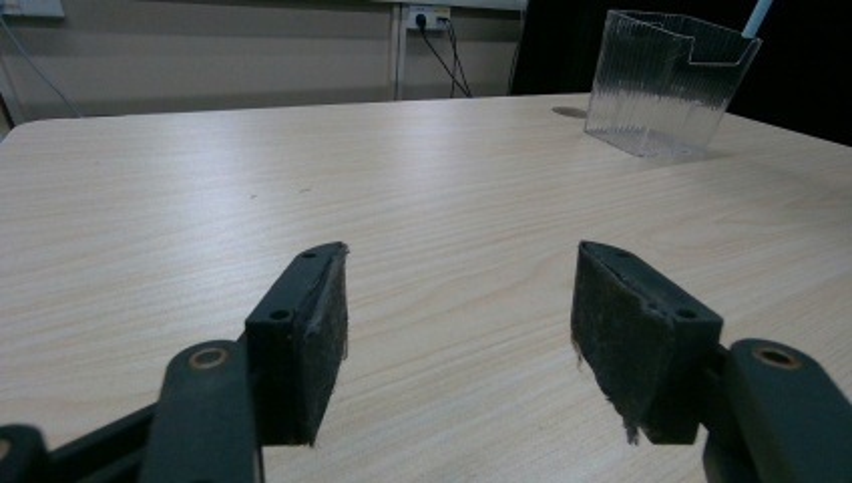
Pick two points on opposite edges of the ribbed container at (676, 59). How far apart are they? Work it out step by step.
True span ≈ 12.4 cm
Edge pixels: (597, 73), (731, 100)
Span in pixels = sqrt((731 - 597)^2 + (100 - 73)^2) = 137 px
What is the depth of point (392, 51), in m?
1.607
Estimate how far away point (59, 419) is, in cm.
13.8
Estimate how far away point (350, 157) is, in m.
0.345
